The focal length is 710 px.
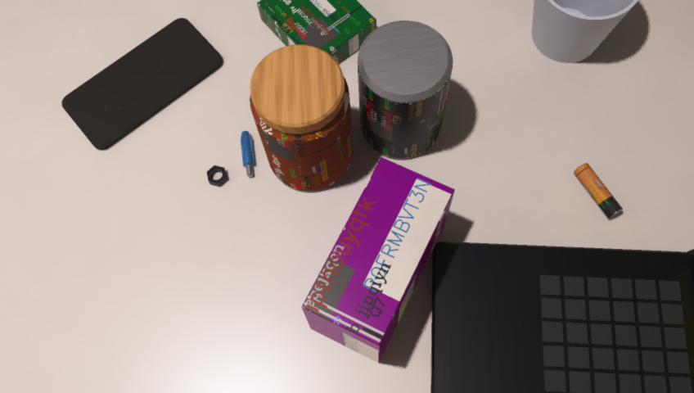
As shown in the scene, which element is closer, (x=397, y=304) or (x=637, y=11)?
(x=397, y=304)

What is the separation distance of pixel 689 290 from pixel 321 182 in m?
0.31

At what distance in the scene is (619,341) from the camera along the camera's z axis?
0.55m

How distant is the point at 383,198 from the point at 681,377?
0.27m

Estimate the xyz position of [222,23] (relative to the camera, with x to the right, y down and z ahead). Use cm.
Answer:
(-12.3, -17.0, 69.4)

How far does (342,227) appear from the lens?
61.1 centimetres

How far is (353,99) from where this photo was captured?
25.88 inches

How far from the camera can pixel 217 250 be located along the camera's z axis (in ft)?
1.99

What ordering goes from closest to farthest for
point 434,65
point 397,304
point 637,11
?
1. point 397,304
2. point 434,65
3. point 637,11

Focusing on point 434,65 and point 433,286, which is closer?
point 434,65

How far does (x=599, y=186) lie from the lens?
60.1 cm

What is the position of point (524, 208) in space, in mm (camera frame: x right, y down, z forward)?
(154, 10, 611)

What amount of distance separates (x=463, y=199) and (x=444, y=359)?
0.468 ft

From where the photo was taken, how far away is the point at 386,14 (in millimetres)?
691

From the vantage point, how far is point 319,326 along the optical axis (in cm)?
54.3

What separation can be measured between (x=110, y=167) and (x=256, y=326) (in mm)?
202

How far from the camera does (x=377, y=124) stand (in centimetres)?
58.3

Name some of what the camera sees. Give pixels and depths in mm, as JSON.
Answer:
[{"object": "battery", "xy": [597, 190], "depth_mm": 600}, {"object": "can", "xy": [403, 88], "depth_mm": 534}, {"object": "box", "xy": [378, 259], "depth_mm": 515}]
